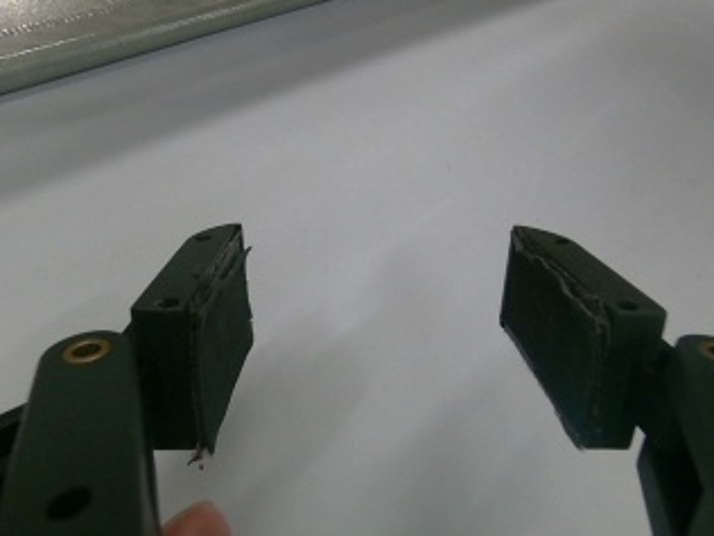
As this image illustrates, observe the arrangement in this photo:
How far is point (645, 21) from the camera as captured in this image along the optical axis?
29.0cm

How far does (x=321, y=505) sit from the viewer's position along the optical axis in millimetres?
113

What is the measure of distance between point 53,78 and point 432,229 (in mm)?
144

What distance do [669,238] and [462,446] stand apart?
4.90 inches

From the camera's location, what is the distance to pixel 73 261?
0.439 ft

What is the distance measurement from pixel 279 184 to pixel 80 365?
0.107m

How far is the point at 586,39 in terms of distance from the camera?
0.263m

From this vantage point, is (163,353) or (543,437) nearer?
(163,353)

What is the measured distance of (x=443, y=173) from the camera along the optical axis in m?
0.183

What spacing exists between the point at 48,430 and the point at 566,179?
0.191 meters

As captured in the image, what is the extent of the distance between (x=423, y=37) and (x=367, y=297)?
0.149 meters

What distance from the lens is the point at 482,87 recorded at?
0.720ft

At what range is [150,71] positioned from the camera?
0.182 meters

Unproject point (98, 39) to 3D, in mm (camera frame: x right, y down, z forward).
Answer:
(-96, -85, 178)

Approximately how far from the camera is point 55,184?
0.480 ft

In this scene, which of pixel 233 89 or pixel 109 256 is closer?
pixel 109 256

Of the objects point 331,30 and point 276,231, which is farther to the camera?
point 331,30

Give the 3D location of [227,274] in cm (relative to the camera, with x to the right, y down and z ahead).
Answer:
(-2.4, 0.1, 8.8)

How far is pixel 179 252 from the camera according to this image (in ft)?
0.299

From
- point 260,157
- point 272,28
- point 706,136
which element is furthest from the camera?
point 706,136

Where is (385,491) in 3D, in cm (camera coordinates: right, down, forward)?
(0.7, 5.4, 11.7)

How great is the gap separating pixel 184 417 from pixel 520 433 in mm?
93

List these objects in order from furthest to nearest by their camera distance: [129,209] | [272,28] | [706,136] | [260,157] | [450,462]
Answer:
[706,136] > [272,28] > [260,157] > [129,209] > [450,462]
